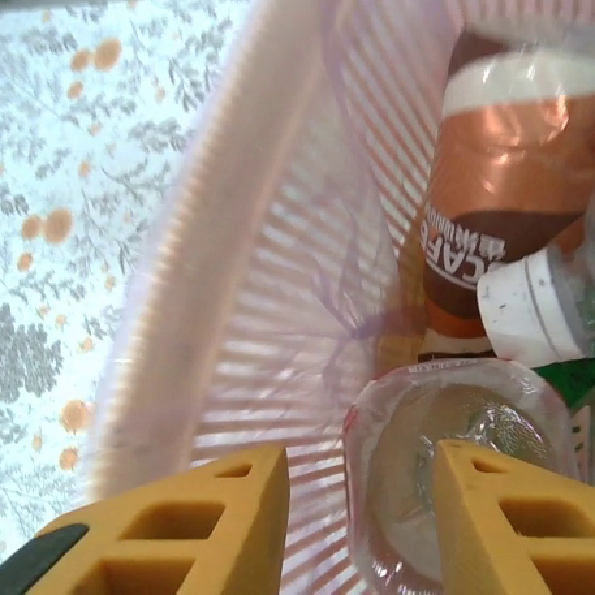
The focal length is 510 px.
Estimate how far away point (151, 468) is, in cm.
9.9
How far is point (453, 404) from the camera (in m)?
0.13
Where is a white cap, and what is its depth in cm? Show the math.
Location: (522, 315)
Edges: (507, 265), (545, 363)
Size in pixels = √((545 - 507)² + (363 - 265)²) = 105 px
Physical size ≈ 2.8 cm
Distance from the camera = focal length · physical size / size in pixels = 510 · 2.8 / 105 = 13.6 cm
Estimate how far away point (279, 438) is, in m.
0.13
